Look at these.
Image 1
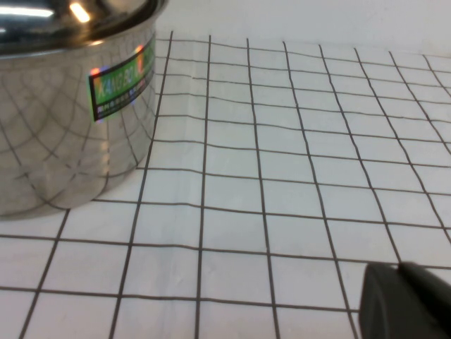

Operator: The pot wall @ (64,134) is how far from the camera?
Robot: 27.4 centimetres
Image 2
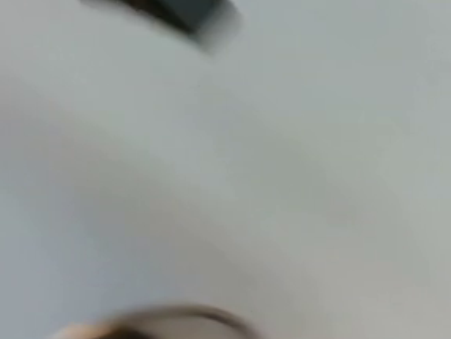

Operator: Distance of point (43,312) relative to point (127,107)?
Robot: 19.5 centimetres
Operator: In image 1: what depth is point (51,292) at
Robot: 27.3 centimetres
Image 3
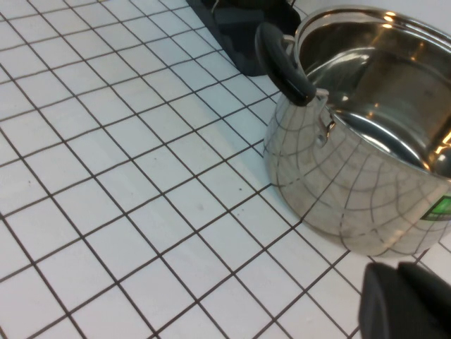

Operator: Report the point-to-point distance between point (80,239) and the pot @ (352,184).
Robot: 22.6 centimetres
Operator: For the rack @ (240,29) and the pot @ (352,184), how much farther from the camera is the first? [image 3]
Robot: 23.1 centimetres
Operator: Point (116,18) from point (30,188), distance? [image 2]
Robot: 16.9 centimetres
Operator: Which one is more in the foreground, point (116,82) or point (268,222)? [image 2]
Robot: point (268,222)
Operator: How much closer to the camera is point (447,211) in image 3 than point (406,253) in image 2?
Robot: 23.2 centimetres
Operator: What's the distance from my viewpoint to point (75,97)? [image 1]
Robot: 26.0 centimetres
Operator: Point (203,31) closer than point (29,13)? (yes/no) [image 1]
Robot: no
